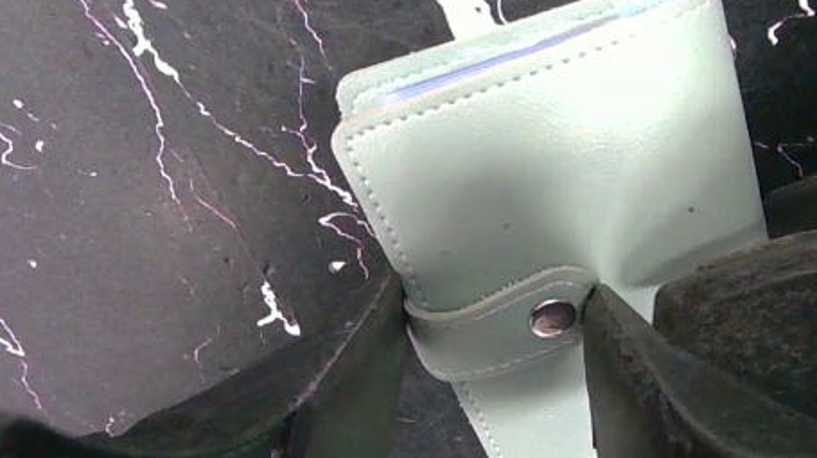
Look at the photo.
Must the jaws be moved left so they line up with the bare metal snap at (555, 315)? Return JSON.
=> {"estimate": false}
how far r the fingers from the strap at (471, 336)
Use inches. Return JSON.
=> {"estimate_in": 0.4}
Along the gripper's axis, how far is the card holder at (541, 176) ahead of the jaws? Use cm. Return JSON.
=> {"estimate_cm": 1.0}
